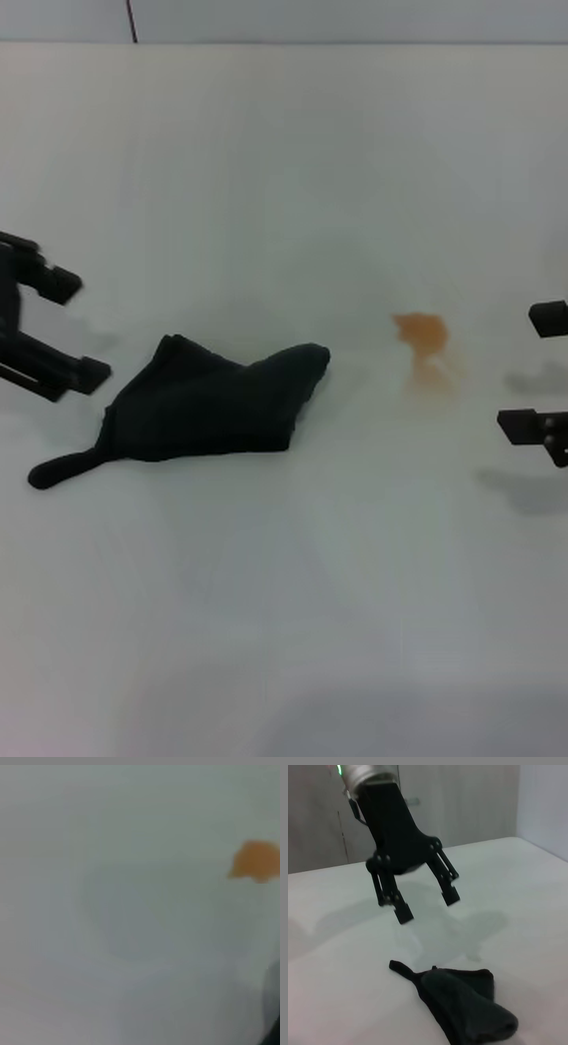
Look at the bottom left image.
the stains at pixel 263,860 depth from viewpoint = 14.9 inches
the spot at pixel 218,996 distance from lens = 12.7 inches
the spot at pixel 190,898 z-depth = 14.2 inches
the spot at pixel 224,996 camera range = 12.7 inches
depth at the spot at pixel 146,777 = 16.6 inches
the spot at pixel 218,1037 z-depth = 12.2 inches
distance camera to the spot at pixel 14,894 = 14.1 inches
